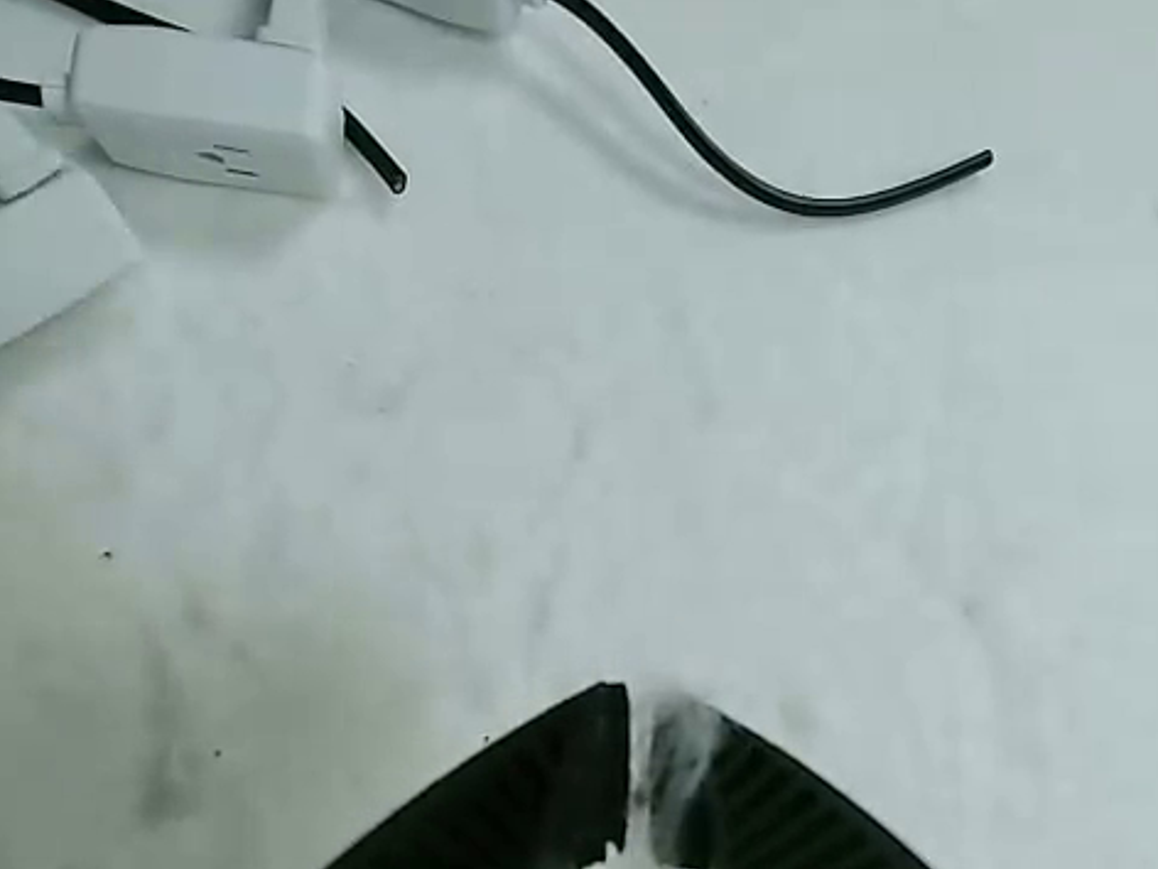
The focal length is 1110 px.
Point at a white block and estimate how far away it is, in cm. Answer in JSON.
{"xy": [204, 104], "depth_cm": 22.0}
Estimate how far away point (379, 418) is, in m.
0.238
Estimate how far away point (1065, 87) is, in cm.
29.3
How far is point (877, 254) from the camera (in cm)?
26.8
